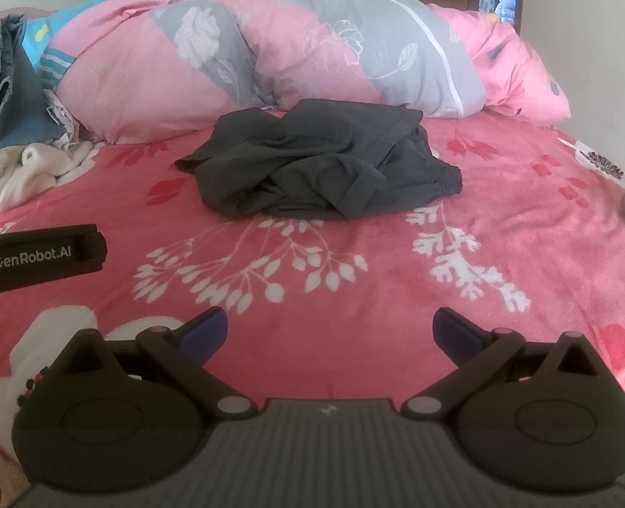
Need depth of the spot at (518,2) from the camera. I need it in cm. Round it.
121 centimetres
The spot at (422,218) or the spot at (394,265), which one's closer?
The spot at (394,265)
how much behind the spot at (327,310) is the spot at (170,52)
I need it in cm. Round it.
21 centimetres
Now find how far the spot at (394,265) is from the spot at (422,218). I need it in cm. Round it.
9 centimetres
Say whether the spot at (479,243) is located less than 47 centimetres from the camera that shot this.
Yep
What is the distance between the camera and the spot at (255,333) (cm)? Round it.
22 centimetres
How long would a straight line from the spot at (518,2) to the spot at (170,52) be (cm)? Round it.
209 centimetres
